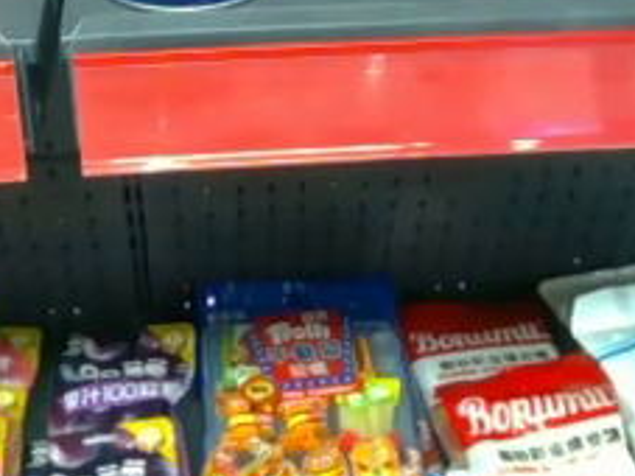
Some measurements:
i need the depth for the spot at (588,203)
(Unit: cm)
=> 77.6 cm.
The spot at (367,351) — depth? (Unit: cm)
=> 70.2 cm.
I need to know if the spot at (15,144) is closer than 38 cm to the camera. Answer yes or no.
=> Yes.
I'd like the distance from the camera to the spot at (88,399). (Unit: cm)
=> 67.4 cm.
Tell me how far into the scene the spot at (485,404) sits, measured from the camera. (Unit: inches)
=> 25.9 in.
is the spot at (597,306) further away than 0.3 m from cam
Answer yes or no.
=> Yes.
